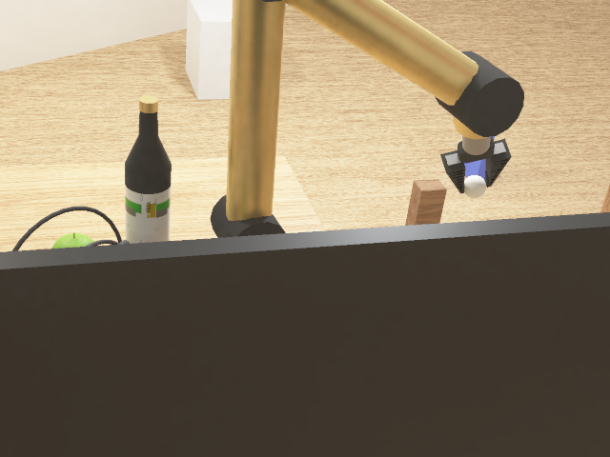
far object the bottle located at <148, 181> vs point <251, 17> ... The bottle located at <148, 181>.
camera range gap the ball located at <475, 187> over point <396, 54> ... 0.31 metres.
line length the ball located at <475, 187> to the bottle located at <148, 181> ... 0.58 metres.
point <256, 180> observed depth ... 1.35 metres.
